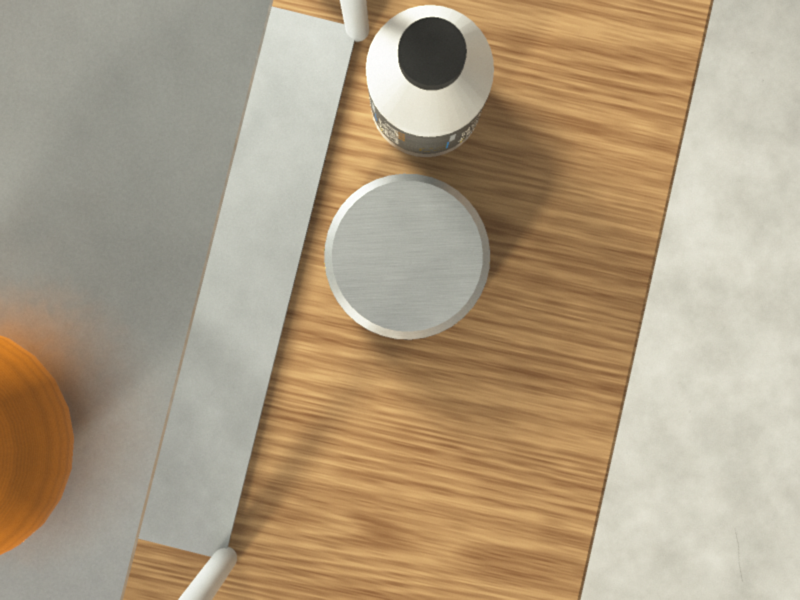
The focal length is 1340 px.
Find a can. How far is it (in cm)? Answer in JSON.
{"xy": [407, 256], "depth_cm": 68.1}
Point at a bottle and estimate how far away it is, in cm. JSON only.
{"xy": [428, 79], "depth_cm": 57.9}
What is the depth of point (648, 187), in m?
0.72
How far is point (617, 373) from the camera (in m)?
0.72
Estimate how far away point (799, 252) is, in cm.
154.3
